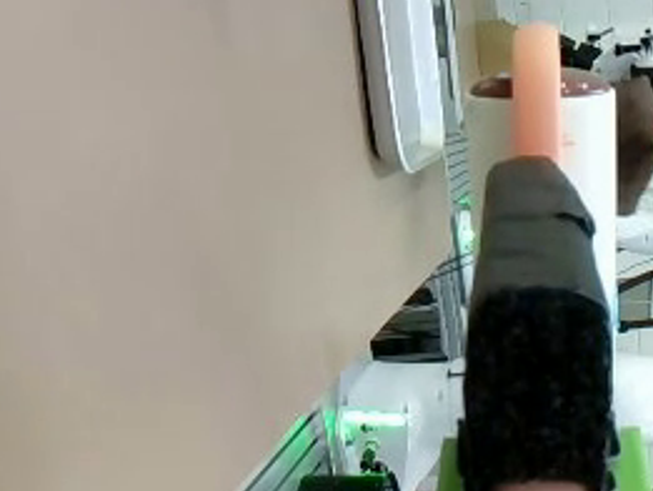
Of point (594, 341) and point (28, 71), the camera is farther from point (28, 71).
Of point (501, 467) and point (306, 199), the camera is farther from point (306, 199).
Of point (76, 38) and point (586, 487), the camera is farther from point (76, 38).
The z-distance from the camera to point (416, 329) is 95.6 inches.
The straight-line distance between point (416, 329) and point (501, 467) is 92.0 inches.
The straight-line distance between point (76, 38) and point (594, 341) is 12.9 inches.
